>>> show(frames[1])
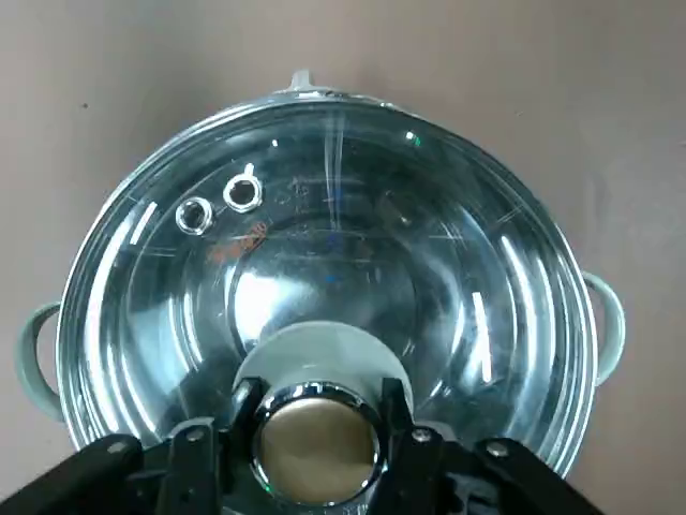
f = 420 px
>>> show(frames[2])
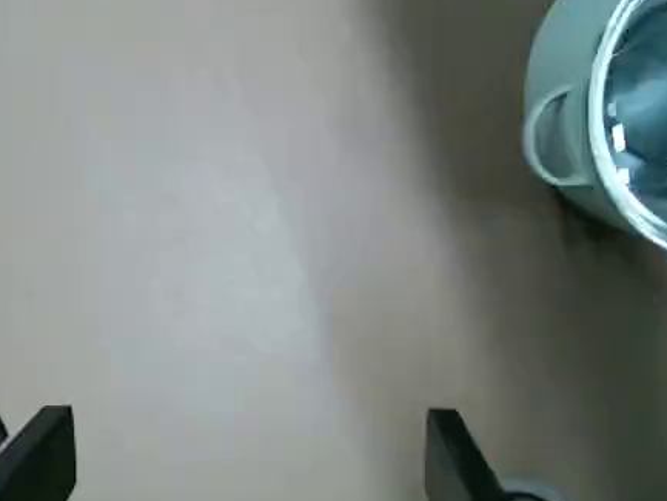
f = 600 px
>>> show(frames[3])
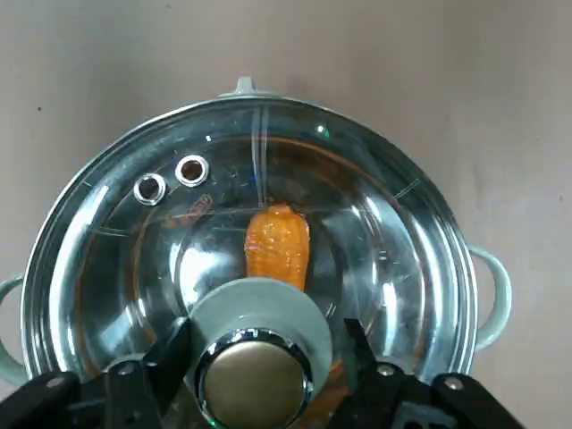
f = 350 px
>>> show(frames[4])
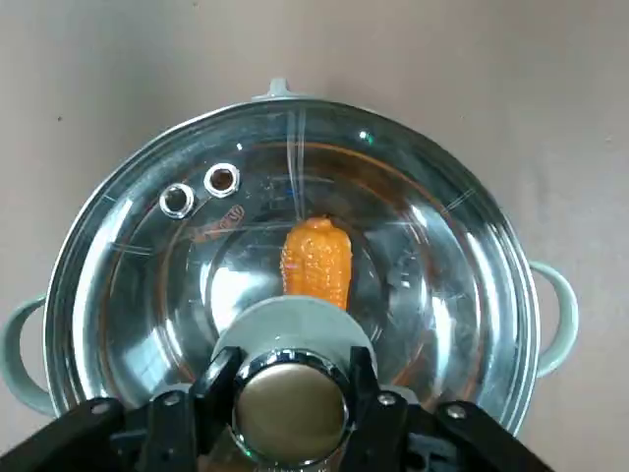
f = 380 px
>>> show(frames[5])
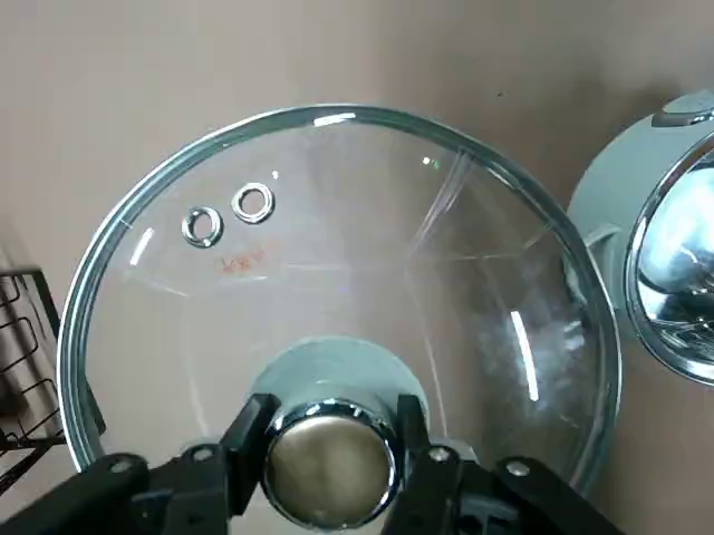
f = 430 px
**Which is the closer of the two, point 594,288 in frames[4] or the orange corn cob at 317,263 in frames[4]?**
The orange corn cob at 317,263 in frames[4]

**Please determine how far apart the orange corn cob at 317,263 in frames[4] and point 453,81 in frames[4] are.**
Approx. 19.6 cm

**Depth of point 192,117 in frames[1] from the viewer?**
Approx. 31.1 cm

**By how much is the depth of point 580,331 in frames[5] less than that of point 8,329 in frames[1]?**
13.1 cm

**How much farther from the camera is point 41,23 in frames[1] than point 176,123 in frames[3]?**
11.7 cm

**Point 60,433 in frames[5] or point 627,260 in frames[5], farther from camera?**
Point 60,433 in frames[5]

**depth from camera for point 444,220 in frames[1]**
Approx. 21.9 cm

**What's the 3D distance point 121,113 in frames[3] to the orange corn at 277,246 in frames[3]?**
Approx. 18.6 cm

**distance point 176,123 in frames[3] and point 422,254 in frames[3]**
Approx. 15.9 cm

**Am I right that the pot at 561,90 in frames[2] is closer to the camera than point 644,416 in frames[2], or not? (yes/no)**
Yes

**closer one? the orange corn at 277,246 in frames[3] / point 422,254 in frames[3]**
Point 422,254 in frames[3]

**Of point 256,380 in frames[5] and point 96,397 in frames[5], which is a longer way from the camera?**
Point 96,397 in frames[5]

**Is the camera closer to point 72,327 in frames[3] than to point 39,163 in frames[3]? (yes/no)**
Yes

